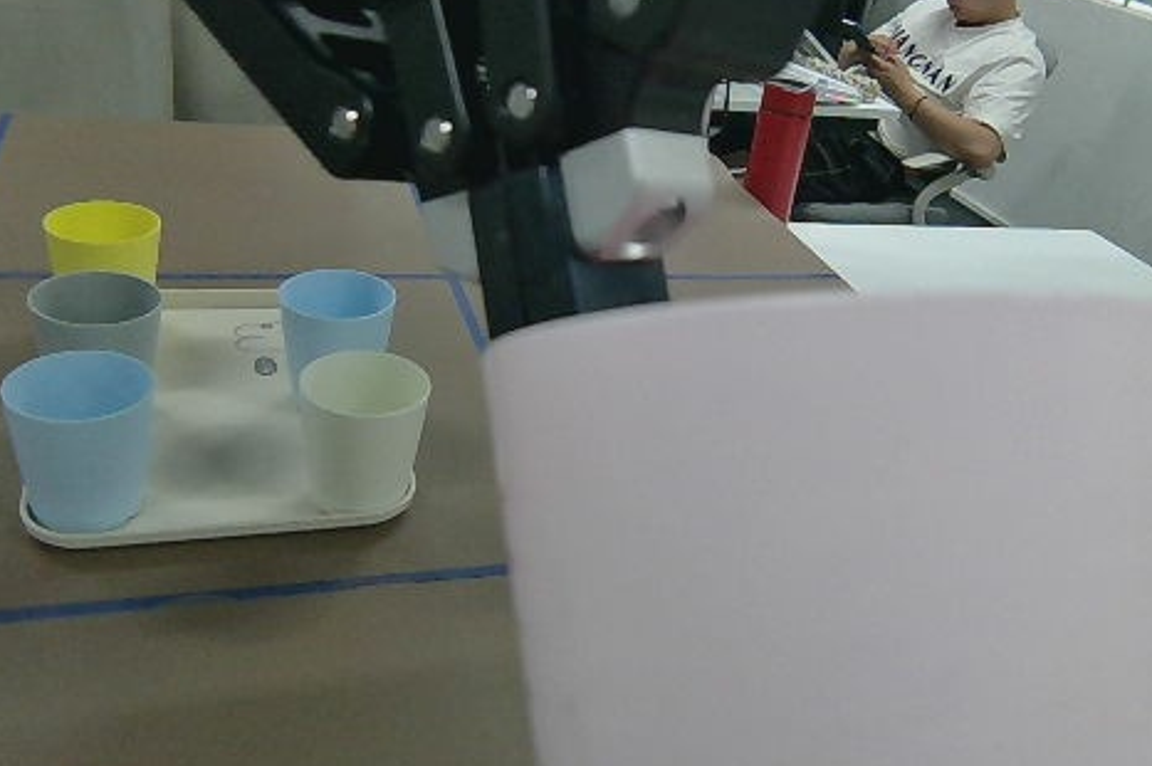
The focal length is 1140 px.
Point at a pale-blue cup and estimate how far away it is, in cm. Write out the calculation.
Position in the image: (332, 307)
Edges: (283, 332), (391, 319)
Size in the image = √((391 - 283)² + (332 - 319)²) = 109 px
Real size ≈ 7.1 cm
Distance = focal length × real size / size in the image = 1140 × 7.1 / 109 = 74.3 cm
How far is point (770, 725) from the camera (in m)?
0.116
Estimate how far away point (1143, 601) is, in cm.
12.6
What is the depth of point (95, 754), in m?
0.516
